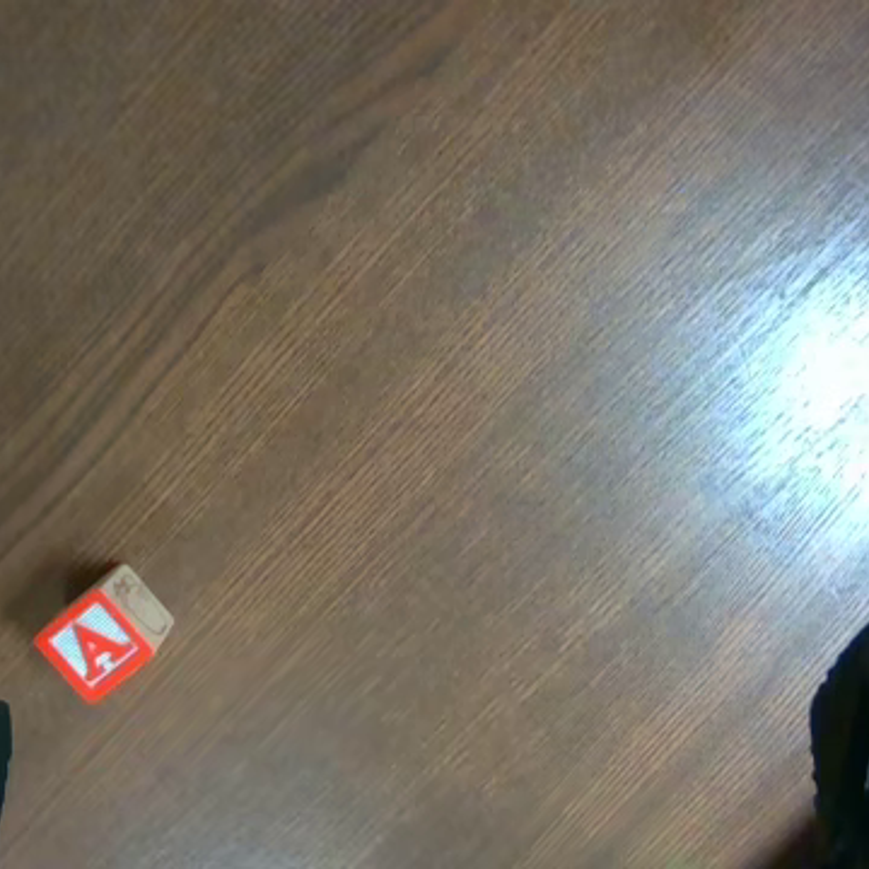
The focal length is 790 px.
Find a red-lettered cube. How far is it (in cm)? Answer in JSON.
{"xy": [100, 640], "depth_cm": 26.2}
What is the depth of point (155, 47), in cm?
26.9
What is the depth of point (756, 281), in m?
0.284
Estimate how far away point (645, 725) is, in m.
0.304
